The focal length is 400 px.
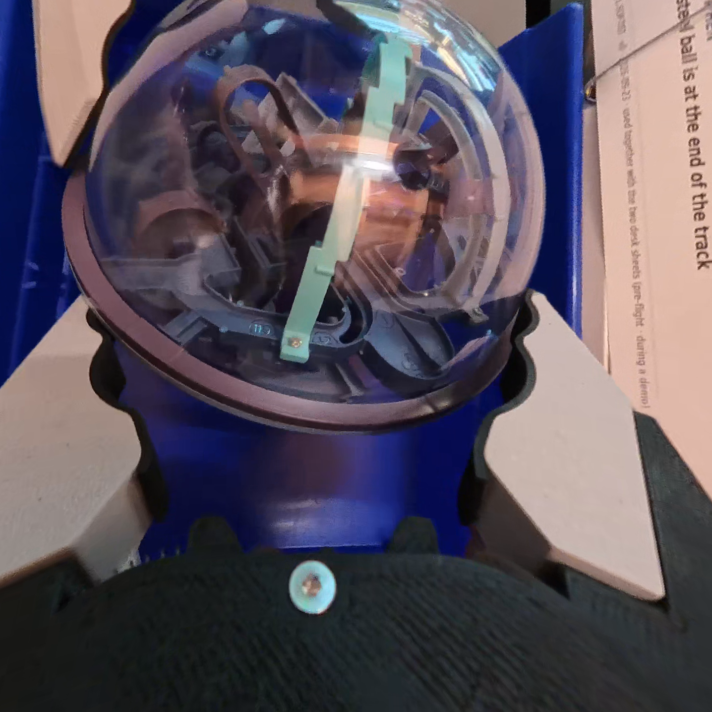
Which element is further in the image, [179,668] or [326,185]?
[326,185]

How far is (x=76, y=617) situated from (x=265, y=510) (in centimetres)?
19.1

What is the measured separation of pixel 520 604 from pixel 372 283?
0.065m

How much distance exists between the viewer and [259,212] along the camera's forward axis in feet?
0.301

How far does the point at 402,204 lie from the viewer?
9.6 cm

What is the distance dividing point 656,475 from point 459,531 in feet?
0.516

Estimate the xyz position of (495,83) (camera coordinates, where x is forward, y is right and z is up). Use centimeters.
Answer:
(10.9, 3.9, 7.8)

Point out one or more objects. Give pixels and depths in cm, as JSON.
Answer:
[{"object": "printed sheet", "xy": [685, 142], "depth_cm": 15.1}]

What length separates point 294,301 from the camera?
0.091 meters

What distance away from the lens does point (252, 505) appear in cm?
22.7

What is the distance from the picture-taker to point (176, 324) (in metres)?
0.094

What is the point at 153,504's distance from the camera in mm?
73

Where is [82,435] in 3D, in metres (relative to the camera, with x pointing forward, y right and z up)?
(0.070, -0.051, -0.014)

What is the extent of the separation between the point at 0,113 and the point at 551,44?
0.217 m

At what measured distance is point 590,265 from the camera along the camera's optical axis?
0.166m

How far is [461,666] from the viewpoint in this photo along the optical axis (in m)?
0.049

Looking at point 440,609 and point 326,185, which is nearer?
point 440,609
